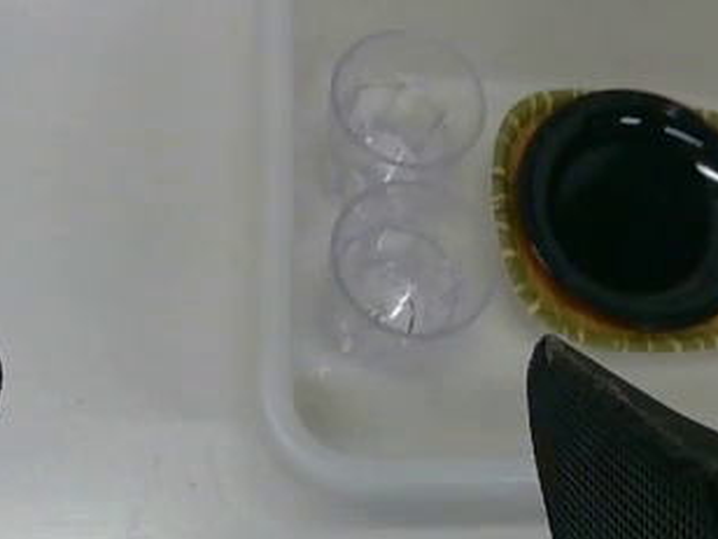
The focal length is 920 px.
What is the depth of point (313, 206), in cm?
54.5
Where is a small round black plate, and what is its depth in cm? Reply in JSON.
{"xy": [644, 222], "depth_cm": 53.9}
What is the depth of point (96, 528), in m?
0.461
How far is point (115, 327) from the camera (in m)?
0.500
